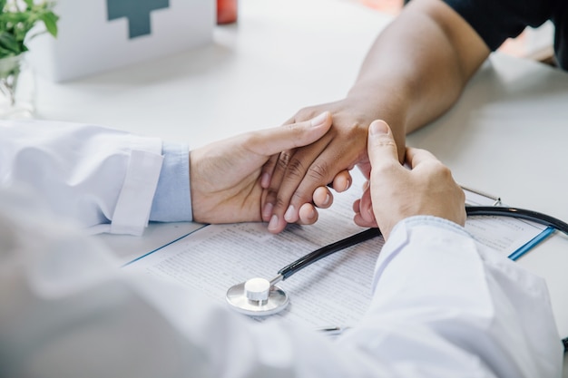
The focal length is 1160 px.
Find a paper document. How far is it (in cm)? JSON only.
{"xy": [313, 283], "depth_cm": 85.3}
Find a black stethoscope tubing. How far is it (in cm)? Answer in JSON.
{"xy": [377, 233], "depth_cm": 91.5}
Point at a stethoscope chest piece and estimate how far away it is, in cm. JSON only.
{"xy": [257, 297], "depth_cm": 81.8}
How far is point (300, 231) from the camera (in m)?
0.926
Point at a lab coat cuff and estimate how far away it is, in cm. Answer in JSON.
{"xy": [138, 187], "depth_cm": 91.5}
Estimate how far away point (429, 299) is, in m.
0.720
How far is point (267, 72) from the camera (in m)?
1.209
